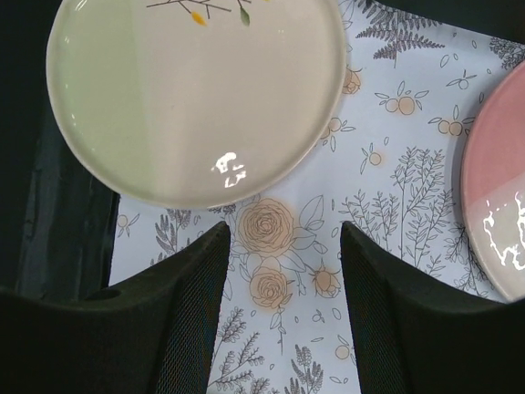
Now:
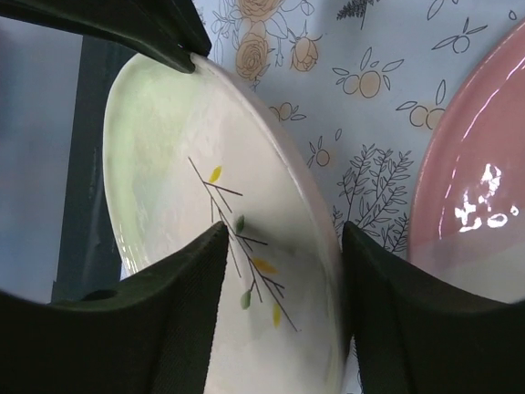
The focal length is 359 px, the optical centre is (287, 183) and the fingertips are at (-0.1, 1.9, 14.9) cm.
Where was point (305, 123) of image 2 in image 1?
[355, 133]
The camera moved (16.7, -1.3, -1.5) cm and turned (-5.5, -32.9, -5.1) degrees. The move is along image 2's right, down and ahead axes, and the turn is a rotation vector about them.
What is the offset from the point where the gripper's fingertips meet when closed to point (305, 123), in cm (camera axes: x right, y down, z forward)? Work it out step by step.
In image 1: (355, 133)
Lens distortion: small
Without the rotation = (355, 133) rotated by (5.5, 32.9, 5.1) degrees = (643, 92)
Shift in x = 643 - 305 = 338 px
Pixels from centre = 643 - 287 = 356 px
Depth = (focal length × move right - pixels from centre × move ahead) / shift = (359 × 16.7 - 356 × (-1.5)) / 338 = (5995.3 - (-534)) / 338 = 6529.3 / 338 = 19.3 cm
Right of the camera = (x - centre x) × depth / focal length = (305 - 287) × 19.3 / 359 = 1.0 cm
Down from the camera = (y - centre y) × depth / focal length = (123 - 183) × 19.3 / 359 = -3.2 cm
Offset = (right, down, depth) - fingertips = (1.0, -3.2, 19.3) - (-0.1, 1.9, 14.9) = (1.1, -5.1, 4.4) cm
Between the fingers? no
